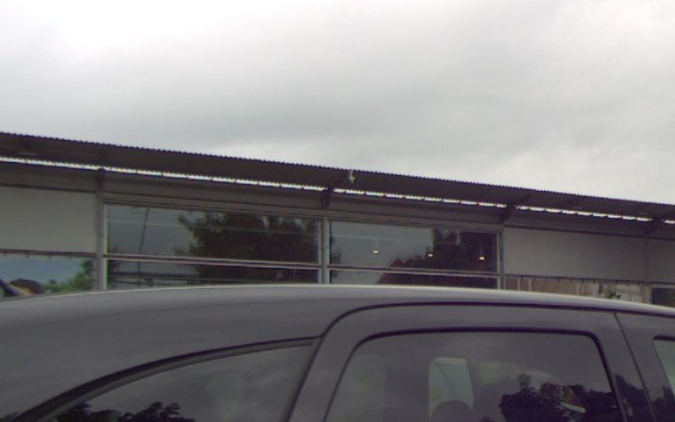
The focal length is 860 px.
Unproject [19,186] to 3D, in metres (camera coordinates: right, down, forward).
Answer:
(-4.88, -0.29, 15.47)

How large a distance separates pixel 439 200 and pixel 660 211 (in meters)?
5.16

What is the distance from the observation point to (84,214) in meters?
15.7

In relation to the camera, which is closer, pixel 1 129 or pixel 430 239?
pixel 1 129

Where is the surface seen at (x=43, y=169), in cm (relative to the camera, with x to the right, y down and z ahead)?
(-457, -56, 1561)

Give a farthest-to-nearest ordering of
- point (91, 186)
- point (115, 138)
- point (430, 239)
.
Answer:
point (430, 239) → point (91, 186) → point (115, 138)

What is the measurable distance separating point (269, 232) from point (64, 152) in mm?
5922

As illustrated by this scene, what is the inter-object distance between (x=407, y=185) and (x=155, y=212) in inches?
178

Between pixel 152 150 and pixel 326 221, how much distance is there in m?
5.56

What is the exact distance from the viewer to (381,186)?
55.7 feet

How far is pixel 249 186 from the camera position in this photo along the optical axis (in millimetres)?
16521

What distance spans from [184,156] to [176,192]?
0.65 meters

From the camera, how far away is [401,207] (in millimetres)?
17271

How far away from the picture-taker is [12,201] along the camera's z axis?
15.4m

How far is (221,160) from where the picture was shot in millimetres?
16111

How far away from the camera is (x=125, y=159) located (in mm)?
15663

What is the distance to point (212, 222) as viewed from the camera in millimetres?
17103

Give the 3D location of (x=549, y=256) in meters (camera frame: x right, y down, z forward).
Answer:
(4.49, 0.88, 18.11)

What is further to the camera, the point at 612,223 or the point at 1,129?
the point at 612,223

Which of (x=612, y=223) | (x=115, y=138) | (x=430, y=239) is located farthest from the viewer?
(x=430, y=239)

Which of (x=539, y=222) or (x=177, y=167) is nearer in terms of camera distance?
(x=177, y=167)

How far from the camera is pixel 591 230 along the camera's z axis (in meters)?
18.6

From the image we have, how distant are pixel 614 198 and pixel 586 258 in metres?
1.47
